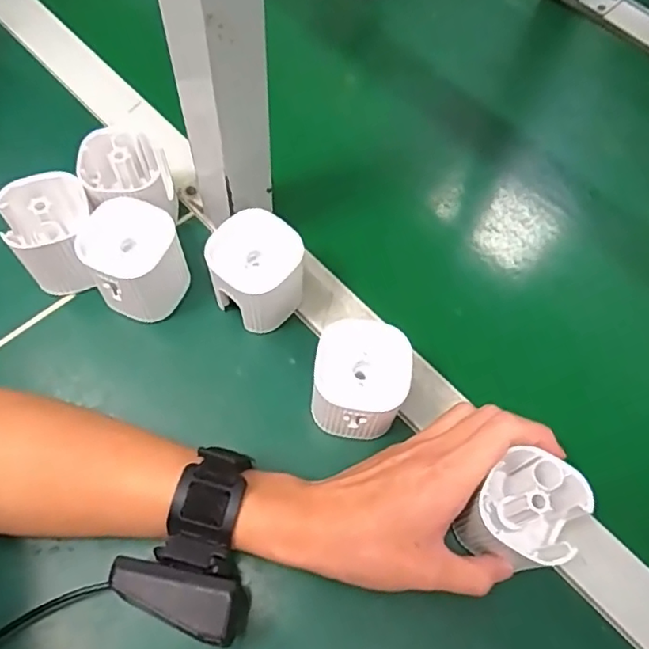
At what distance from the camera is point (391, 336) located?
33.7 cm

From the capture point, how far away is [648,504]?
464mm

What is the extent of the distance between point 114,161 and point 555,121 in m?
0.392

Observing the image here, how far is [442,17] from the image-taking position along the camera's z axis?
1.927 feet

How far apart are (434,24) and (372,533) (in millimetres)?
504

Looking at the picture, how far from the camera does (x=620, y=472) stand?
47.9cm

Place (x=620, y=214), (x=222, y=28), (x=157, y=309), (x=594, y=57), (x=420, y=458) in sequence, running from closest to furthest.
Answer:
(x=222, y=28) → (x=420, y=458) → (x=157, y=309) → (x=620, y=214) → (x=594, y=57)

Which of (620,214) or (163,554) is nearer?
(163,554)

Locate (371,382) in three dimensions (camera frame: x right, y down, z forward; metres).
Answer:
(0.027, 0.033, 0.334)

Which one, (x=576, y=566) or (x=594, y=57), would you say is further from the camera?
(x=594, y=57)

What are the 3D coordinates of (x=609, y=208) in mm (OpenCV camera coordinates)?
(234, -95, 480)

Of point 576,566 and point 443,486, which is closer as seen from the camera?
point 443,486

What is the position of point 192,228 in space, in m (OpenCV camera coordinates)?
(-0.101, -0.074, 0.449)

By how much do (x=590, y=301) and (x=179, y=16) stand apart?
475 millimetres

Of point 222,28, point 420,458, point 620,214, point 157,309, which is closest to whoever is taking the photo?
point 222,28

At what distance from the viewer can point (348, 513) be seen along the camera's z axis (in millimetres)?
305

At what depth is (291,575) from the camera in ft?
1.106

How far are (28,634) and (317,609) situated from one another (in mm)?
159

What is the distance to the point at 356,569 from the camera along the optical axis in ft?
0.984

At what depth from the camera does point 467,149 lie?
20.62 inches

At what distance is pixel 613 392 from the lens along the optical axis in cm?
48.8

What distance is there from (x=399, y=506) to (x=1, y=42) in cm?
52.6

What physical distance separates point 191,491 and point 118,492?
0.040 metres
